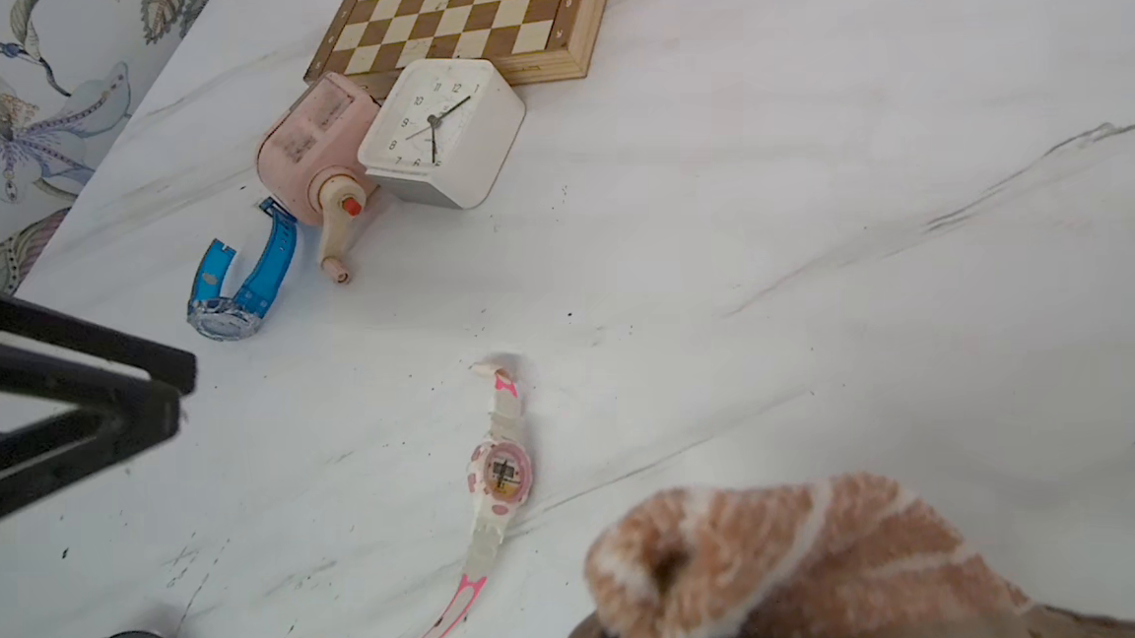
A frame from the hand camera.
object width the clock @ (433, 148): 0.093 m
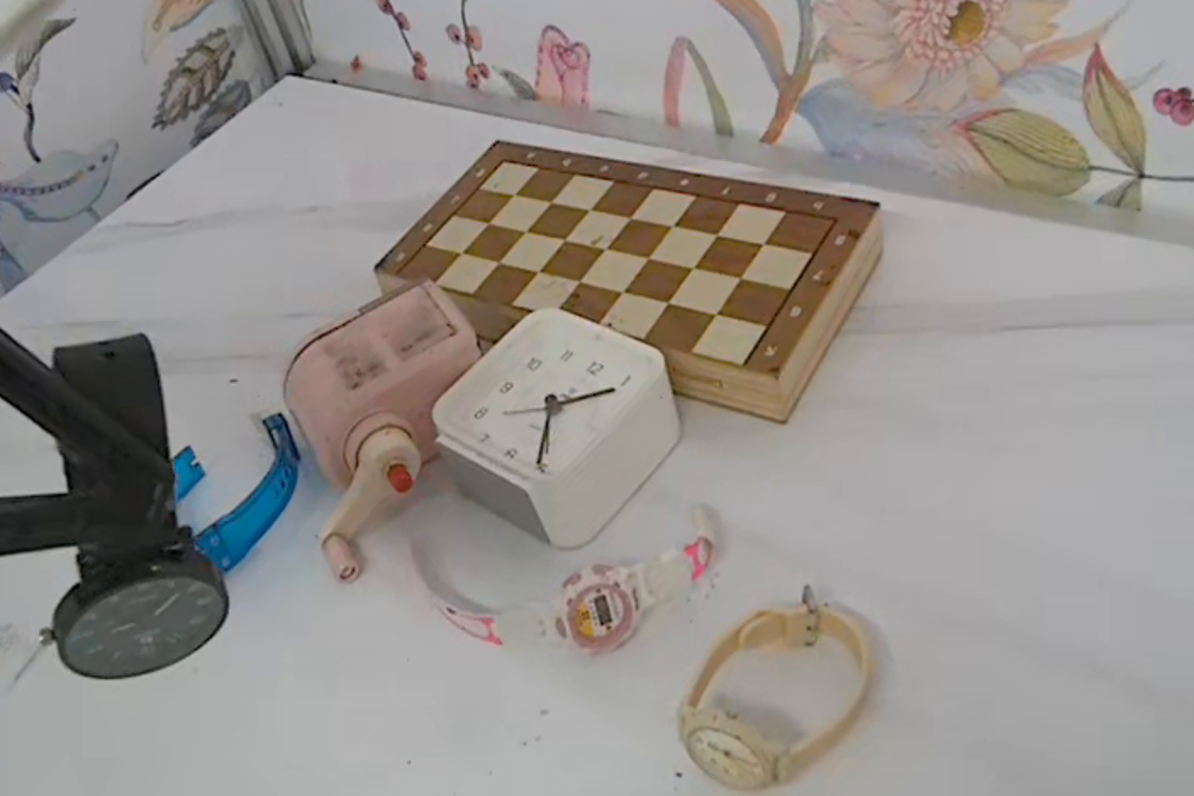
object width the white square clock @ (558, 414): 0.093 m
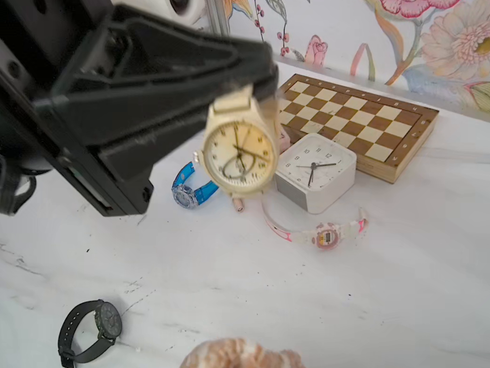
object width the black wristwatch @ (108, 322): 0.078 m
